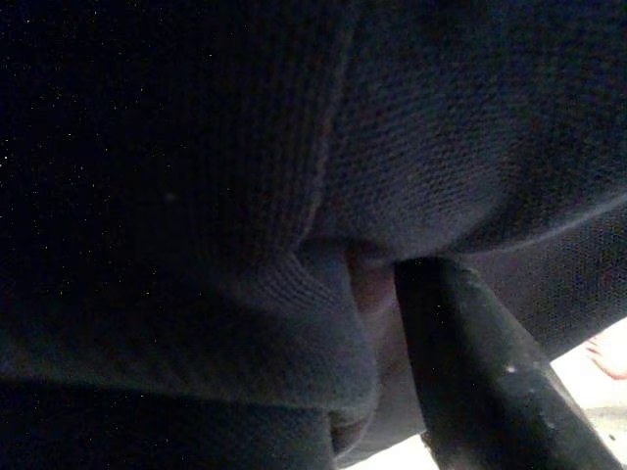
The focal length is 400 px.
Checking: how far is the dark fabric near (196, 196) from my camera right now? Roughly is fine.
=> It's 6 cm away.
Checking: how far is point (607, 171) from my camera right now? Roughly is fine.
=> It's 6 cm away.
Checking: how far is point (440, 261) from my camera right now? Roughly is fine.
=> It's 7 cm away.
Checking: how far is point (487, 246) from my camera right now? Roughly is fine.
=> It's 7 cm away.
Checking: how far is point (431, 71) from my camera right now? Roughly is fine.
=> It's 5 cm away.
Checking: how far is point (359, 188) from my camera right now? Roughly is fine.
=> It's 6 cm away.
